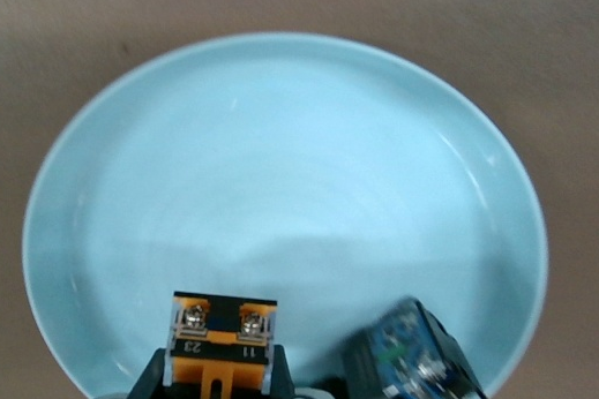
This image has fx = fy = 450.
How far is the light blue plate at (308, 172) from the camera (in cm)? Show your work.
Physical span ≈ 17.6 cm
Edges: (26, 216), (540, 213)
Span in pixels = sqrt((540 - 26)^2 + (216 - 213)^2) = 514 px
Depth = focal length * physical span / span in pixels = 450 * 17.6 / 514 = 15.4 cm
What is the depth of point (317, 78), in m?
0.143
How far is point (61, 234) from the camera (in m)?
0.168
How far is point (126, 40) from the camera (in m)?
0.147
